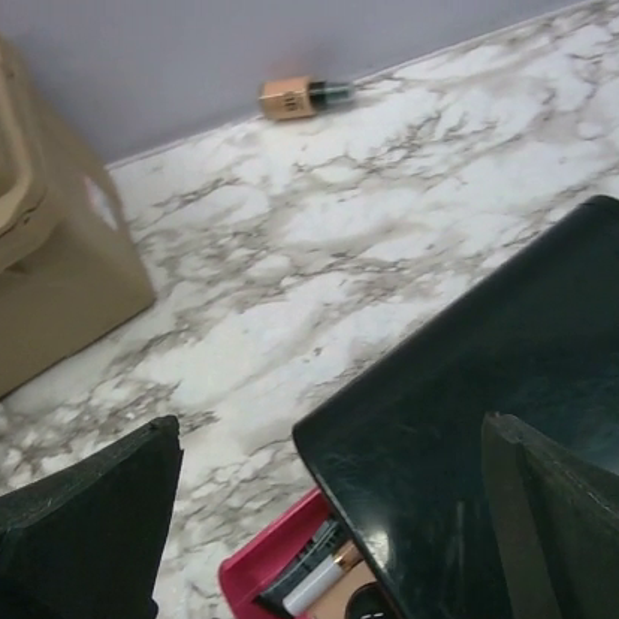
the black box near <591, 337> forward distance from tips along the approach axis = 8.6 centimeters.
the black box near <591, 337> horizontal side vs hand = Right.
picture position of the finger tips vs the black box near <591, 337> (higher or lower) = Lower.
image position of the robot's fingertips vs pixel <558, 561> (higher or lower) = Higher.
